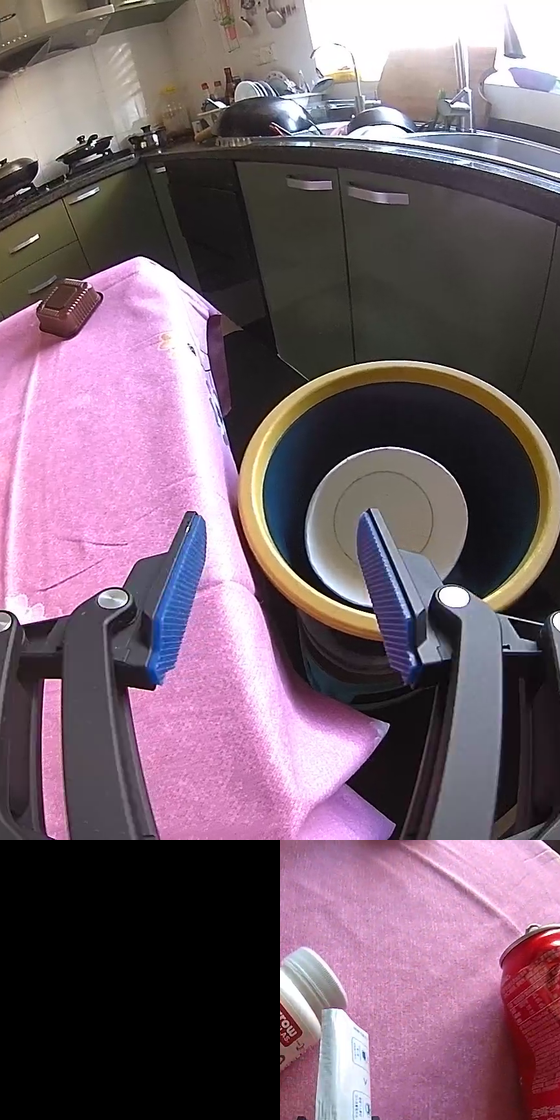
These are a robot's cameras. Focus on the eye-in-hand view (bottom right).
Distance from the pink bench located at (x=388, y=903) to pixel (x=435, y=1102)?
Best guess: 0.131 metres.
Please give distance of pixel (x=468, y=1048) from pixel (x=304, y=945).
Best guess: 0.115 metres.
Depth to the pink bench located at (x=388, y=903), please.
Around 0.204 metres.
How much deeper does pixel (x=304, y=945) sit in the image than pixel (x=324, y=1078)?
Roughly 0.082 metres.
Would you say pixel (x=306, y=895) is behind pixel (x=468, y=1048), depth-wise, from the camera's view? Return a boolean.
true
Of pixel (x=481, y=1053) and pixel (x=345, y=1000), which one is farther from the camera?
Pixel (x=481, y=1053) is deeper.
Pixel (x=435, y=1102) is how far from the camera?
Looks like 0.150 metres.
